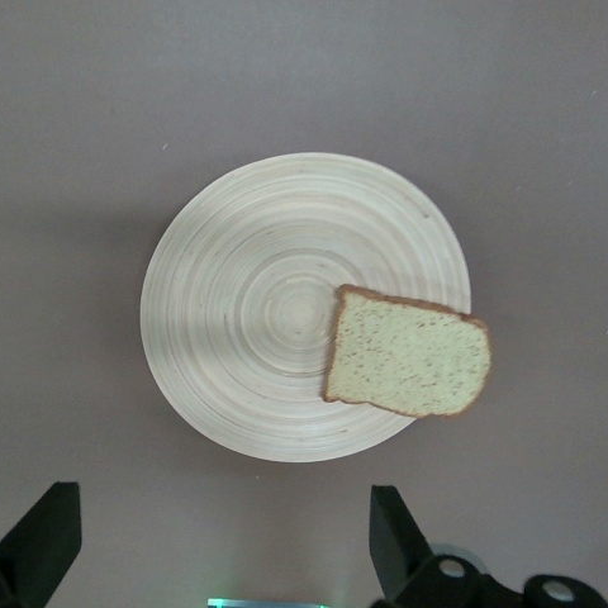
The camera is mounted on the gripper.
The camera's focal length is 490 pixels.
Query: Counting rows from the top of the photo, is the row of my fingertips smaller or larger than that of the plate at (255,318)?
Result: The row number is larger for the fingertips.
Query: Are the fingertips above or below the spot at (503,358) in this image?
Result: In the image, the fingertips are below the spot at (503,358).
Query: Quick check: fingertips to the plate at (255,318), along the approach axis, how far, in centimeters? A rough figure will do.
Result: 31 centimeters from the fingertips.
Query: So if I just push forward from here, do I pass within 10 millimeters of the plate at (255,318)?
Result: No
